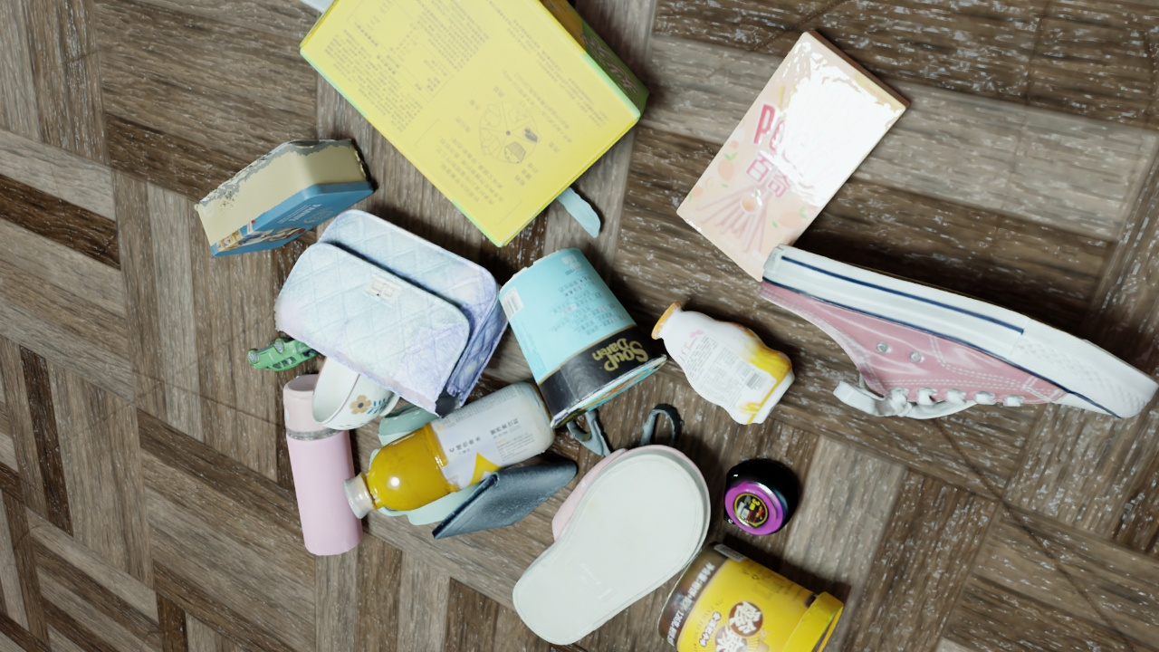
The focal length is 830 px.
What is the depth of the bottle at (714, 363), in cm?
63.8
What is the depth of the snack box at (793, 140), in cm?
58.5
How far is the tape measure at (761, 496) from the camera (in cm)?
67.4
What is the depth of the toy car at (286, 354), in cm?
90.8
